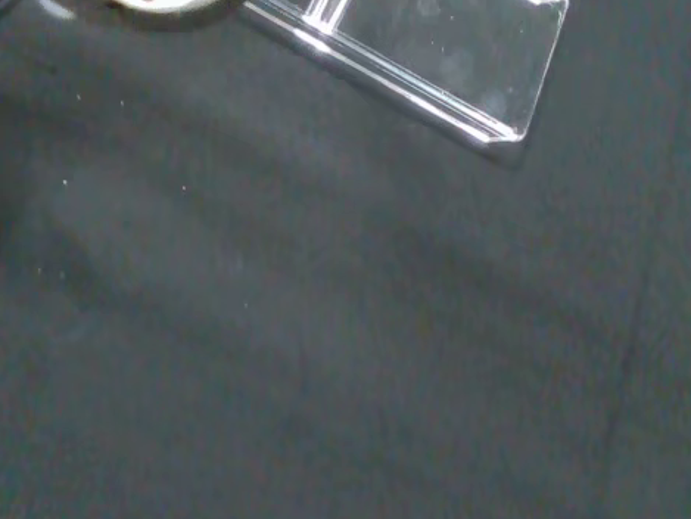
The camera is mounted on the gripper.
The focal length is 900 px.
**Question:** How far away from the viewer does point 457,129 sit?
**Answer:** Estimated at 38.0 centimetres.

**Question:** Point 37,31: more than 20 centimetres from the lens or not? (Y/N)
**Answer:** Y

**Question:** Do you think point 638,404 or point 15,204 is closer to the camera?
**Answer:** point 15,204

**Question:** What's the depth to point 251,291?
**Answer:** Approximately 31.4 centimetres.

